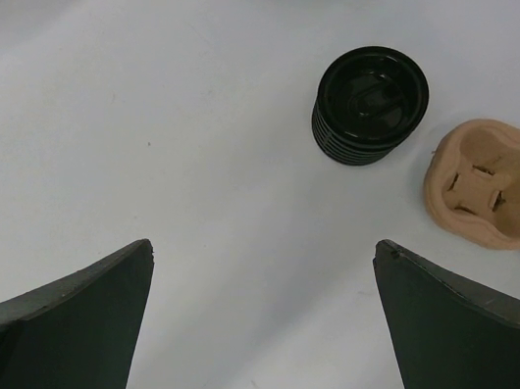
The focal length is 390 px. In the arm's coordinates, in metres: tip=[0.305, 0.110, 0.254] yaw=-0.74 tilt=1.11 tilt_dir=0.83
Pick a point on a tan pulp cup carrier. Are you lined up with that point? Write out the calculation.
Tan pulp cup carrier: at (501, 187)
Going straight down, the gripper lands at: (269, 274)
Gap right in the image: about 0.224 m
Gap up in the image: about 0.078 m
Image right, in the arm's axes = (cos(yaw), sin(yaw)) = (cos(-0.74), sin(-0.74)) = (0.738, -0.674)
Image up, in the arm's axes = (-sin(yaw), cos(yaw)) = (0.674, 0.738)
Move = gap right * image right + gap up * image up = 0.224 * (0.738, -0.674) + 0.078 * (0.674, 0.738) = (0.218, -0.093) m
New position = tip + move = (0.305, 0.110) + (0.218, -0.093) = (0.523, 0.017) m
Distance to move = sqrt(0.218^2 + (-0.093)^2) = 0.237 m
Lined up (within 0.02 m)? 0.237 >= 0.02, so no
